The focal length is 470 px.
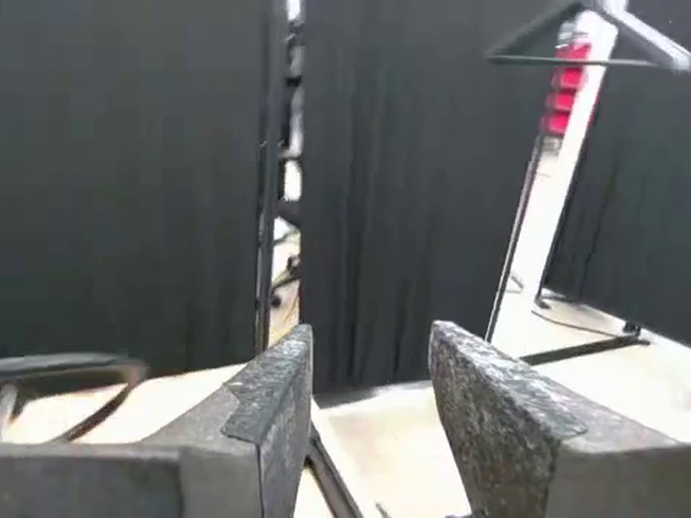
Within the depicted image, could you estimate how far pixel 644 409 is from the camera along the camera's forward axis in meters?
1.816

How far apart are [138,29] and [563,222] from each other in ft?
7.411

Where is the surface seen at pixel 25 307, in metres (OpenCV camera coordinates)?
(-0.778, 0.117, 1.088)

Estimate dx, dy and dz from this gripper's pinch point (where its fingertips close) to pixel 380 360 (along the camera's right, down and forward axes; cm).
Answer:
(11.5, 33.1, 150.5)

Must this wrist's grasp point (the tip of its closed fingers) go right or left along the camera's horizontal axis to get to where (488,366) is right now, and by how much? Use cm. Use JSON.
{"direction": "right", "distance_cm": 1.9}

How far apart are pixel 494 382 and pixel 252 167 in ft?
3.835

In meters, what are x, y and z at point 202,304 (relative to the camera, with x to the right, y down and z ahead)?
(-0.401, 0.126, 1.285)

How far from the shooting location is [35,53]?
0.901m

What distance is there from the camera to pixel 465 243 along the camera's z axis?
1.523m

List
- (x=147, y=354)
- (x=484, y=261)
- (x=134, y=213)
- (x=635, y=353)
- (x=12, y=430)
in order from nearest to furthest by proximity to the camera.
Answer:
(x=12, y=430)
(x=134, y=213)
(x=147, y=354)
(x=484, y=261)
(x=635, y=353)

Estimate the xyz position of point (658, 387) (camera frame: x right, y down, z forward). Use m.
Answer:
(1.291, 0.531, 1.958)

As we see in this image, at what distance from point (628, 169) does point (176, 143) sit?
6.908 feet

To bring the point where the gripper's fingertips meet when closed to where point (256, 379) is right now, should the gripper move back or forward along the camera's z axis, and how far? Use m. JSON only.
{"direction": "back", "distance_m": 0.034}

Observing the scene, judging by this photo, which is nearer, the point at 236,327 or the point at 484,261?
the point at 236,327

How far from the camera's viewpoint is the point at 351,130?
4.083ft

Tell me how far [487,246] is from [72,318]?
1.247 metres

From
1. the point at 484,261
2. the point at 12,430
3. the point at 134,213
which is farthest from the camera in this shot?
the point at 484,261

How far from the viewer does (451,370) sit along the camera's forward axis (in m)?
0.091

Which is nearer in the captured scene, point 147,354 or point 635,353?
point 147,354

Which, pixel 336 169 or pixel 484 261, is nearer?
pixel 336 169

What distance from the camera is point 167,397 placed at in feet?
1.804

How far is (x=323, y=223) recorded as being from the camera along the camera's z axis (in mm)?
1337

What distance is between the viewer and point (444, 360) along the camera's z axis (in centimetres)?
9.6

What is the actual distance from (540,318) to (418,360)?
41.88 inches

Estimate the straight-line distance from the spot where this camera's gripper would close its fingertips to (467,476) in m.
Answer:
0.035

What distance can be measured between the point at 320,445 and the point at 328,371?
42.92 inches

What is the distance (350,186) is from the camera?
1.313m
